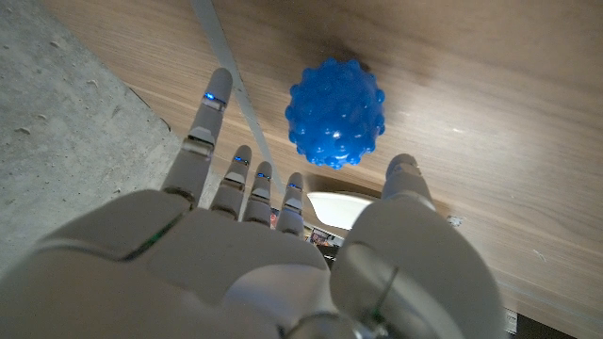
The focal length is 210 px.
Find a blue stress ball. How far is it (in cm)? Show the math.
Location: (334, 113)
Edges: (285, 112), (382, 115)
Apparent span = √((382 − 285)² + (115 − 112)²) = 97 px
True span ≈ 5.5 cm
Depth = focal length × true span / apparent span = 210 × 5.5 / 97 = 11.9 cm
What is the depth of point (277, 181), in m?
0.43
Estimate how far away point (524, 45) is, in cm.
9.2
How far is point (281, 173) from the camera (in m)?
0.38
